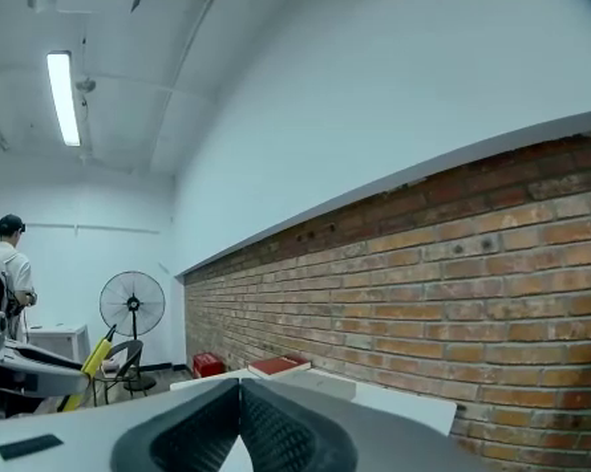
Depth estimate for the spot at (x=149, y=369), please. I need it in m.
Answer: About 1.796 m.
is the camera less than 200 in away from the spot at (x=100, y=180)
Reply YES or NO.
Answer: YES.
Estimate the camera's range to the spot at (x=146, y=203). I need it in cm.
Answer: About 242.7 cm.
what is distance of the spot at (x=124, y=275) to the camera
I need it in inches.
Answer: About 66.2 in.
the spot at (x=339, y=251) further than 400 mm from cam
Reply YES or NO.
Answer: YES.
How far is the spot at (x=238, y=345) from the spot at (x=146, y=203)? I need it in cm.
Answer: About 248.8 cm.
